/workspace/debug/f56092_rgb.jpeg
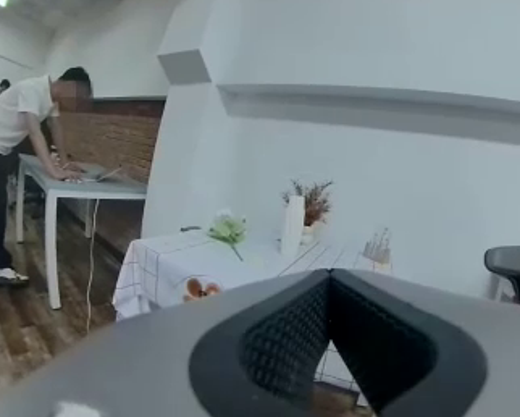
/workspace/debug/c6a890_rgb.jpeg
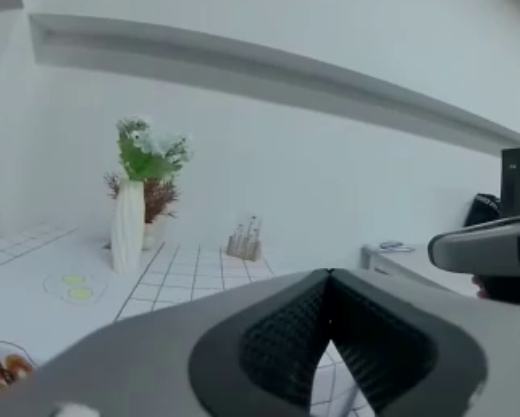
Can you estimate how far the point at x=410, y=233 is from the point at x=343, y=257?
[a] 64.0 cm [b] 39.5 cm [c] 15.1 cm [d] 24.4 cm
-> b
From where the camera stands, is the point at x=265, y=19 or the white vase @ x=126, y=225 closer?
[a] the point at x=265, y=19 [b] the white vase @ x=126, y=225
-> b
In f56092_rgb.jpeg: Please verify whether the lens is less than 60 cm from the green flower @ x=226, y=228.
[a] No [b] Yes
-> a
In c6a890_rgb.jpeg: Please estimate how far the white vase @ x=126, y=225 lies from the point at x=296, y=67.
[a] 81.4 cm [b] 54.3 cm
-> a
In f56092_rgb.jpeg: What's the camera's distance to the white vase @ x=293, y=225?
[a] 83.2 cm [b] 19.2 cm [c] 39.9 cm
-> a
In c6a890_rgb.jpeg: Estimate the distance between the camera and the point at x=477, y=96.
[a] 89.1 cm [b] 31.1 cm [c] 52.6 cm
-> a
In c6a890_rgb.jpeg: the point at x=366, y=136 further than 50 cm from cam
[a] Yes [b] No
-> a
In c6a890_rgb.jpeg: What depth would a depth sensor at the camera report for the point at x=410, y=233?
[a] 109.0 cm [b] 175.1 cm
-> a
